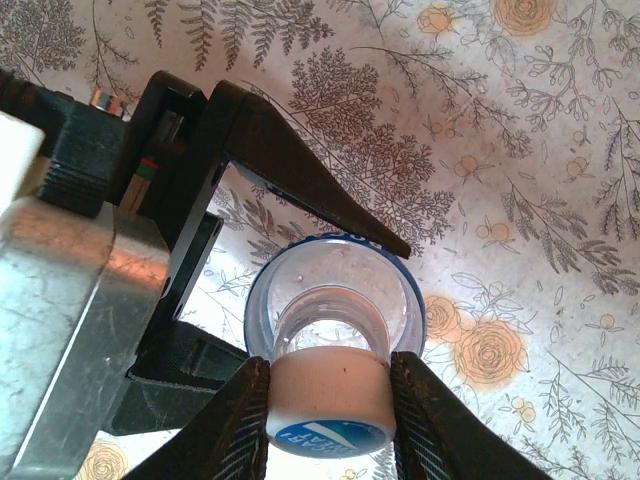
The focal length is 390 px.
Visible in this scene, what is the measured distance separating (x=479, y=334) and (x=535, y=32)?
193 millimetres

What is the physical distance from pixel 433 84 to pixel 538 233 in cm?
11.5

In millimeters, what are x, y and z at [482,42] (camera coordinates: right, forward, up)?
(101, 242, 126)

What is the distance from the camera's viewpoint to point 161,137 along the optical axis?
123 mm

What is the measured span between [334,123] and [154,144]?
0.477ft

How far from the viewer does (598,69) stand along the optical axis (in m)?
0.240

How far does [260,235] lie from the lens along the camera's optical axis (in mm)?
250

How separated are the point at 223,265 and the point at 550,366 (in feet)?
0.719

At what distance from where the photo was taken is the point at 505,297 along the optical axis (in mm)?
246

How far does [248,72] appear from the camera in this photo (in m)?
0.247

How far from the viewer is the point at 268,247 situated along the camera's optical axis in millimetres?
250

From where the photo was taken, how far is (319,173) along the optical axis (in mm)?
126

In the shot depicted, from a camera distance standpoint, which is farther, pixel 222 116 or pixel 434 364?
pixel 434 364

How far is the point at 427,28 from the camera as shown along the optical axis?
0.796 feet

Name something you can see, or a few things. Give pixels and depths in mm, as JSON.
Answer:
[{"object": "bottle cap", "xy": [330, 385], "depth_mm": 85}]

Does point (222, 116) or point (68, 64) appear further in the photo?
point (68, 64)

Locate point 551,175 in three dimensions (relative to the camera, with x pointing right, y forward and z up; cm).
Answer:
(14.5, 24.3, 4.3)
